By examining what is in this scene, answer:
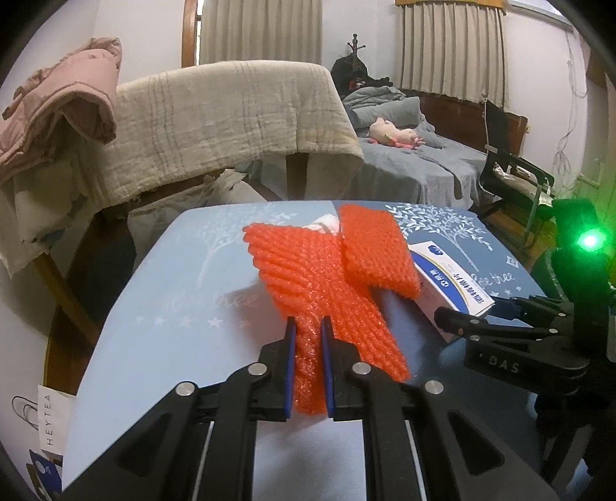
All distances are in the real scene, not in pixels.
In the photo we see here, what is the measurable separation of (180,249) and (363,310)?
25.7cm

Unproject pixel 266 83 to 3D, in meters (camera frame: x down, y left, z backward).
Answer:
(-0.430, 0.100, -0.440)

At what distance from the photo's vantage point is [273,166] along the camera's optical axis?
5.298ft

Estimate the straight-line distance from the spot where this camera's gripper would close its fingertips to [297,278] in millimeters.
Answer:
27

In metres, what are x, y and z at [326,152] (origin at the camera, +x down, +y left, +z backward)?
(-0.296, -0.050, -0.588)

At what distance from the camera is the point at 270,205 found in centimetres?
37.7

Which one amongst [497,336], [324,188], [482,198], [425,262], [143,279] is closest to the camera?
[497,336]

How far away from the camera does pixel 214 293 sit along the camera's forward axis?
0.224 meters

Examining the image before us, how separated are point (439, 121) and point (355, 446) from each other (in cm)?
307.1

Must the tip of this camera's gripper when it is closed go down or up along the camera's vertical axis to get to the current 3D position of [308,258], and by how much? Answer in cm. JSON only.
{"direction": "up", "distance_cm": 3.8}

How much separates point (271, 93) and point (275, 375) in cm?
59.9

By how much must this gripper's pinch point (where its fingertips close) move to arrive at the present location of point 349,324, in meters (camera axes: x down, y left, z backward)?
(0.001, -0.024, -0.001)

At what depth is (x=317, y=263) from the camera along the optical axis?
0.157 metres

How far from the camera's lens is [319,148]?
585 millimetres

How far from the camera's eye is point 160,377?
0.483 feet

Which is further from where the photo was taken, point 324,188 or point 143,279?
point 324,188

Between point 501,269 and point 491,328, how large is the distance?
8.61 inches

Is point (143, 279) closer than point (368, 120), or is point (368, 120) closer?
point (143, 279)

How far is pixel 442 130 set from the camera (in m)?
2.126

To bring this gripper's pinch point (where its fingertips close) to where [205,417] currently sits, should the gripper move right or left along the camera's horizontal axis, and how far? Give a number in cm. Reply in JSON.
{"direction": "left", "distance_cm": 3.3}

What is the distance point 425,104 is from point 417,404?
3.190m

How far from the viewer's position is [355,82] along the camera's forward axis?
2.252 metres

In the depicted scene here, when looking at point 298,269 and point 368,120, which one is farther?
point 368,120

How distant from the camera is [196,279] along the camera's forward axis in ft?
0.792

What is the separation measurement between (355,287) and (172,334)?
0.540ft

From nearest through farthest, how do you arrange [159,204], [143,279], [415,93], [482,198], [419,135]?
[143,279], [482,198], [419,135], [159,204], [415,93]

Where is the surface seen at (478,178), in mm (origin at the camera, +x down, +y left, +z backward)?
(-502, -1021, -1074)
